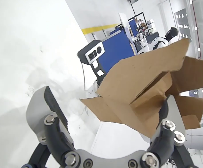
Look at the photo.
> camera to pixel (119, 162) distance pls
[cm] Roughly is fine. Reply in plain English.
Roughly 6 centimeters.
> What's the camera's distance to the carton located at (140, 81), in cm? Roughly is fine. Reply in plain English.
Maybe 12 centimeters.
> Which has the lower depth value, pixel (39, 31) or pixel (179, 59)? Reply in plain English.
I'd say pixel (179, 59).
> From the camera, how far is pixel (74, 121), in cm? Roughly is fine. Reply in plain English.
Roughly 37 centimeters.
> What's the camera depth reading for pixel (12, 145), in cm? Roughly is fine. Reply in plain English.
It's about 22 centimeters away.
